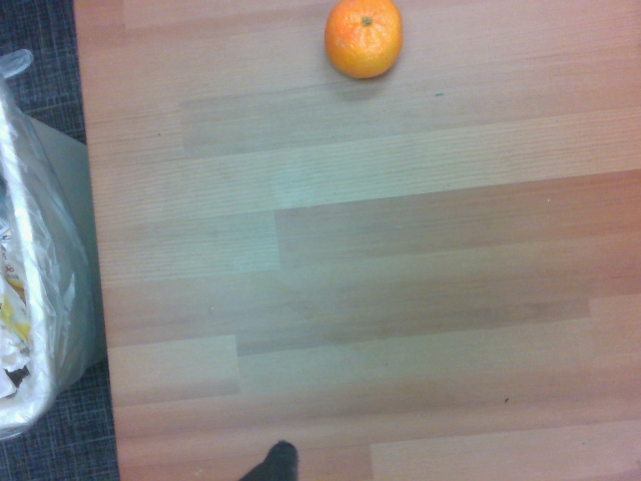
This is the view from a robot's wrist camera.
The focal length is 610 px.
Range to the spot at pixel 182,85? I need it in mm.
430 mm
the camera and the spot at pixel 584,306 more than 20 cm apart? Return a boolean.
true
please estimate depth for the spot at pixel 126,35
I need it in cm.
43.3 cm
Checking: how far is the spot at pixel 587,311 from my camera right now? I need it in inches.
16.4 in
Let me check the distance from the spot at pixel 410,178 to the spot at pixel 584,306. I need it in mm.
146 mm
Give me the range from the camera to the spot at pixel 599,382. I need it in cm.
41.4 cm
